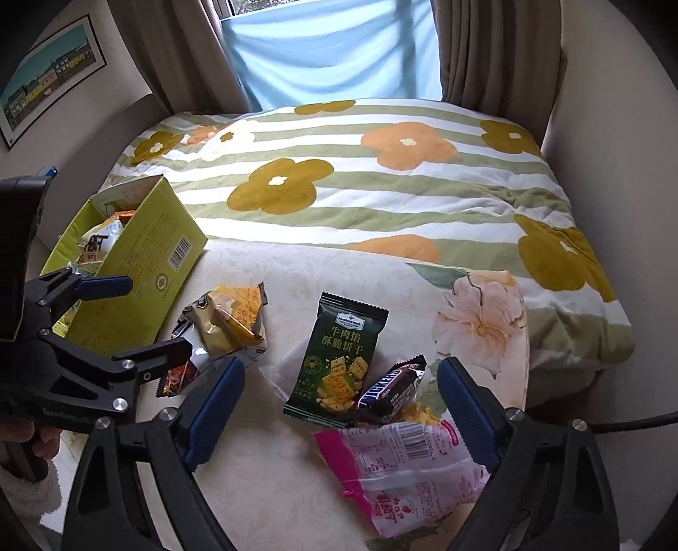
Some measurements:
Tell me if point (368, 79) is beyond 500 millimeters from the camera.
Yes
Tell me if point (448, 84) is beyond 1700 millimeters from the camera.
No
Tell me if the pink packet at (407, 466) is beyond 50 millimeters from the camera.
Yes
Tell me if the dark green cracker packet at (335, 360) is beyond 80 millimeters from the camera.
Yes
Tell me if the flowered quilt at (382, 178) is beyond 1000 millimeters from the camera.
No
Tell me if point (338, 89) is beyond 600 millimeters from the camera.
Yes
What's the length of the vector from the dark green cracker packet at (335, 360) to point (368, 79)? Roughly is fine.
1379 millimeters
